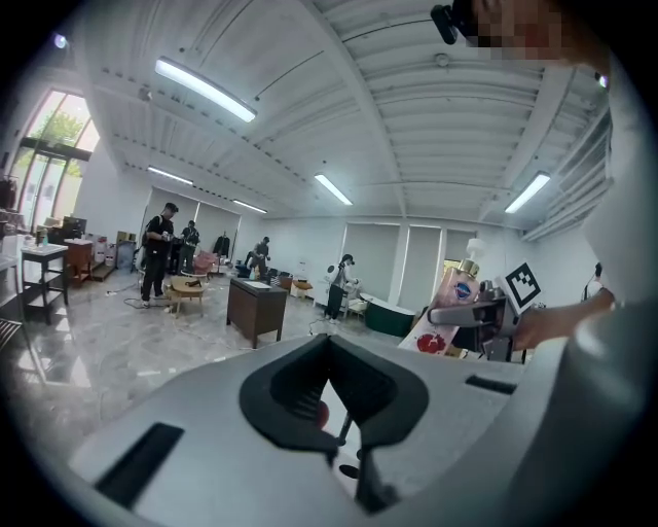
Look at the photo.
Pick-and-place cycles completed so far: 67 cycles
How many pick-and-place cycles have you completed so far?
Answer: I have completed 67 pick-and-place cycles so far.
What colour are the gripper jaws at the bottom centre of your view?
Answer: The gripper jaws are black.
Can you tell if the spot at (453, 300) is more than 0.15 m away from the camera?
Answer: yes
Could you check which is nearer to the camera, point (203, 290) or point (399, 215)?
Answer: Of point (203, 290) and point (399, 215), nearest the camera position is point (203, 290).
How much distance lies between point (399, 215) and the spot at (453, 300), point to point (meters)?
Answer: Point (399, 215) and the spot at (453, 300) sit about 4.16 m from each other.
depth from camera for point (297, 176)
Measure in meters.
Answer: In this image, the depth of point (297, 176) is roughly 3.11 m.
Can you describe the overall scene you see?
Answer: I see a large, bright room with a white ribbed ceiling, long strip lights and a shiny pale floor. Several people are standing around the room among tables and other furniture, with a tall window on the left. Close to me on the right, an arm reaches in beside a second gripper and a square black-and-white marker.
